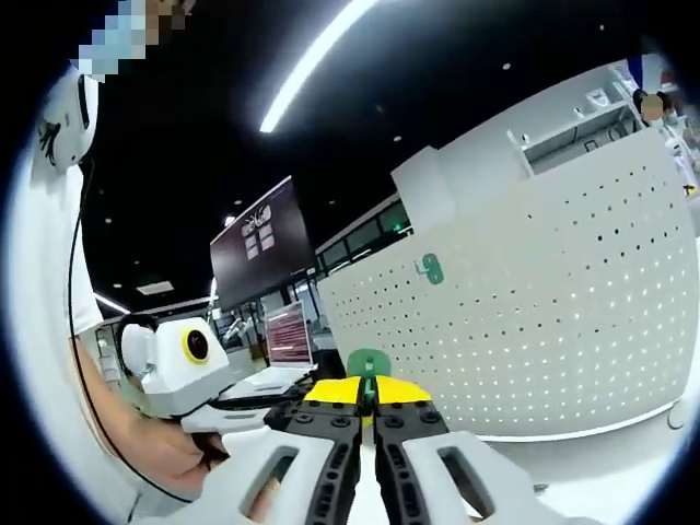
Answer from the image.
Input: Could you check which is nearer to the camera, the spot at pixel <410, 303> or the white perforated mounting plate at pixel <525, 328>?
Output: the white perforated mounting plate at pixel <525, 328>
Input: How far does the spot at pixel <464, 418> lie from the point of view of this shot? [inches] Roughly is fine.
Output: ~12 inches
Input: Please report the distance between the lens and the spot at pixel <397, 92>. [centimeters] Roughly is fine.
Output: ~177 centimeters
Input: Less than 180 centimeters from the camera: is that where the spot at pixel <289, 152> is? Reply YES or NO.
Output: NO
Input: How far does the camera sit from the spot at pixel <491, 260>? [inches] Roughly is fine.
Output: ~10 inches
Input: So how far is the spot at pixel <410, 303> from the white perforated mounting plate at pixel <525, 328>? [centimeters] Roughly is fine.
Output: ~18 centimeters
